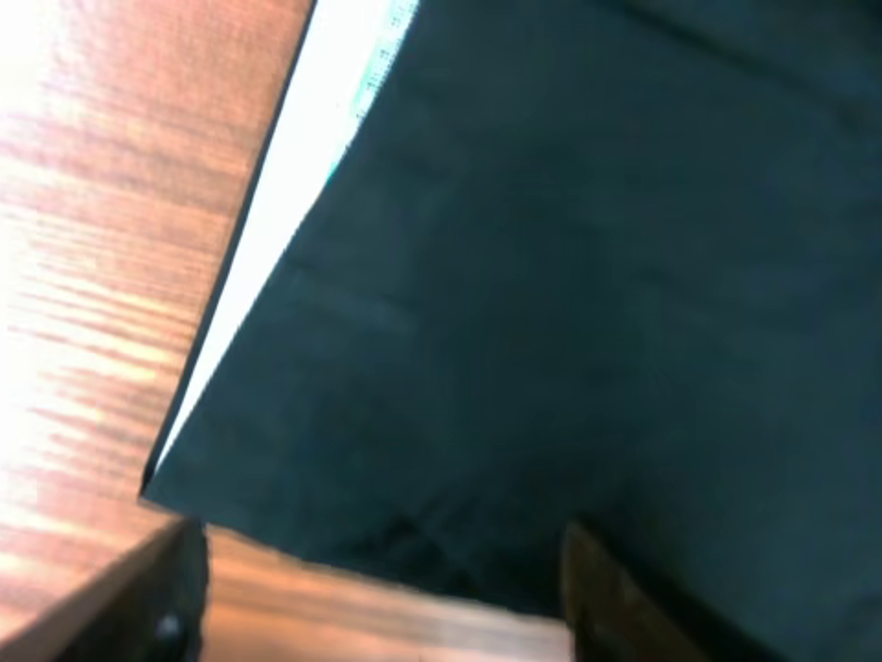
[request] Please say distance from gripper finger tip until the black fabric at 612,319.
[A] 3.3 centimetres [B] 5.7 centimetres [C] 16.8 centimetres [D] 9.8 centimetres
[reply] C
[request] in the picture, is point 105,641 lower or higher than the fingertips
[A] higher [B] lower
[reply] B
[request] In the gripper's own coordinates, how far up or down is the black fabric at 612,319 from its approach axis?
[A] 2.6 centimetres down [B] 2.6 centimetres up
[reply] A
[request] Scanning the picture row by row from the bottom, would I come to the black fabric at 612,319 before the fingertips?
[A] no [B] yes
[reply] A
